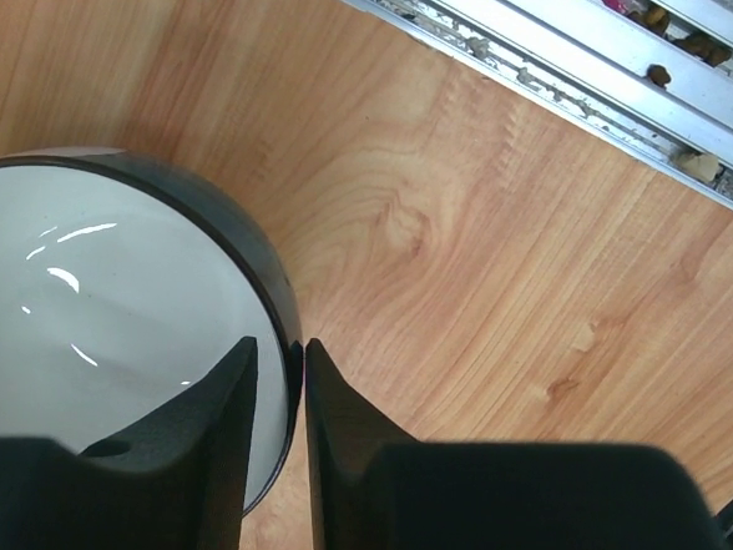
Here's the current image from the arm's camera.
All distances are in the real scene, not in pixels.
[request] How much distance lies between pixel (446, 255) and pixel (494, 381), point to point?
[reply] 5.2 cm.
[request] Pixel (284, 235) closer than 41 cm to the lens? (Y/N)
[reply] Y.
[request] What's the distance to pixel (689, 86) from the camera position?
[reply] 21.6 cm.
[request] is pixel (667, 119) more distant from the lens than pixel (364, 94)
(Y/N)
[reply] Y.
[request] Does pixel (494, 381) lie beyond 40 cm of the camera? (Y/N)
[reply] N.
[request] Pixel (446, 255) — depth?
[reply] 18.4 cm.
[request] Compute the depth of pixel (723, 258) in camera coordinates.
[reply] 18.7 cm.
